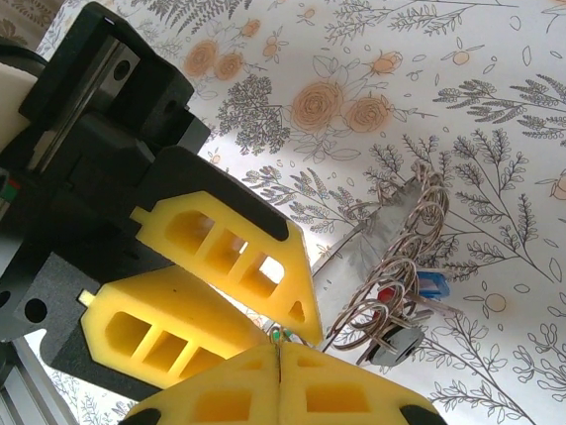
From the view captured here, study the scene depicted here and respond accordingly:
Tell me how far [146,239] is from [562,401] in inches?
7.52

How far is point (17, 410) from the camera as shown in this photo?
34.5cm

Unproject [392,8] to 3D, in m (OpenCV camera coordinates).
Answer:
(0.078, -0.146, 0.278)

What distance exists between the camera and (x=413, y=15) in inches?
10.54

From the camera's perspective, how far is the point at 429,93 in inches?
9.64

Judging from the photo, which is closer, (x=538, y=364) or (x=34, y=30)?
(x=538, y=364)

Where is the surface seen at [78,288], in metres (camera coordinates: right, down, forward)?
(-0.053, 0.020, 0.099)

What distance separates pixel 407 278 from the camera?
18.8 centimetres

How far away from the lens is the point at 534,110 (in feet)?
0.698

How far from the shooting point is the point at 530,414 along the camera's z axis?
0.175 meters

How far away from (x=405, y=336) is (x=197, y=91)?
0.275 m

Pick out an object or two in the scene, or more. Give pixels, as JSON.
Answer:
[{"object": "keyring", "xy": [405, 256]}]

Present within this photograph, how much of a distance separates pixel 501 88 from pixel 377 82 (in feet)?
0.249

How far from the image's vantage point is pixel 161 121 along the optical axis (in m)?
0.128

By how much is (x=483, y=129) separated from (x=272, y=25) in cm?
20.0

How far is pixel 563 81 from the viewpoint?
210 millimetres

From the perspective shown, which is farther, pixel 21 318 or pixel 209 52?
pixel 209 52

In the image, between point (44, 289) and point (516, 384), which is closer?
point (44, 289)
